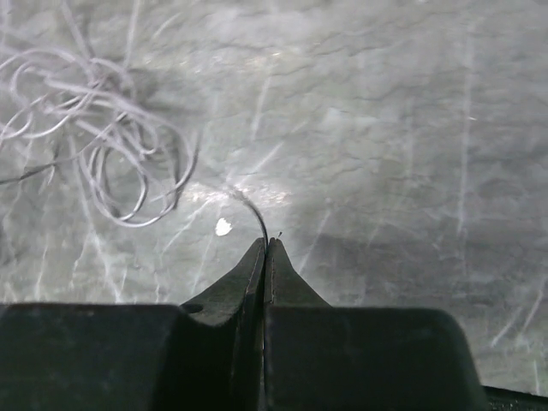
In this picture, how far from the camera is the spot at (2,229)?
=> 22.4cm
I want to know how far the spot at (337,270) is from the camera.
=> 17.1cm
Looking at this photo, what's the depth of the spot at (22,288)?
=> 23.3cm
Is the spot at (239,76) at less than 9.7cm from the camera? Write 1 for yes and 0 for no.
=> 0
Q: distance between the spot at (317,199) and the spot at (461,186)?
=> 6.5cm
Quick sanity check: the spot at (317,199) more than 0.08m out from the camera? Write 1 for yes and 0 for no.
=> 1
